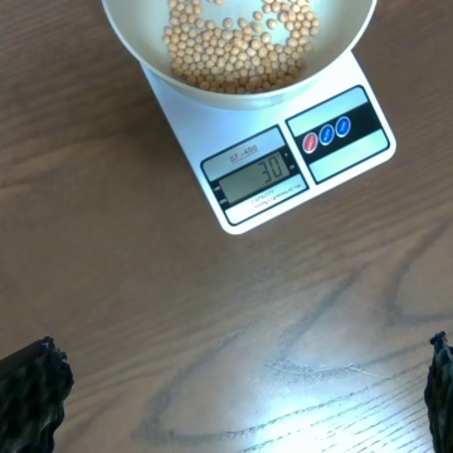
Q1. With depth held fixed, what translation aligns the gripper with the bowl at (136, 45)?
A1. Approximately 70 millimeters to the left and 62 millimeters up.

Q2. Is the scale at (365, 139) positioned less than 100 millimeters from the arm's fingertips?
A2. no

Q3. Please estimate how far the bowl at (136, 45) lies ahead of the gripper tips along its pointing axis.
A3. I'd say 198 millimeters.

